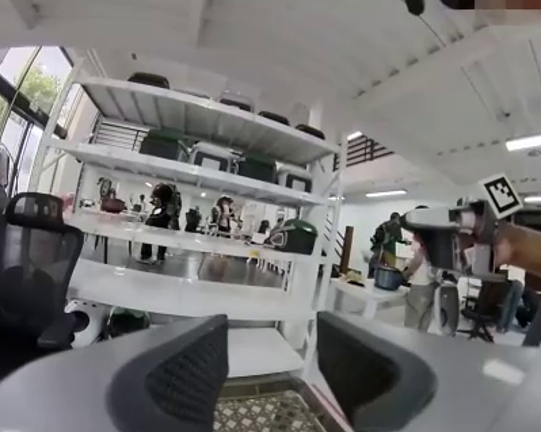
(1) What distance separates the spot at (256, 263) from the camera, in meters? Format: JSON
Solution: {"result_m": 5.09}
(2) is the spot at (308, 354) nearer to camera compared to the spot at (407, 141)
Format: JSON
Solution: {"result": true}
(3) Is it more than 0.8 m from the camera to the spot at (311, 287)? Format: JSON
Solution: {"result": true}
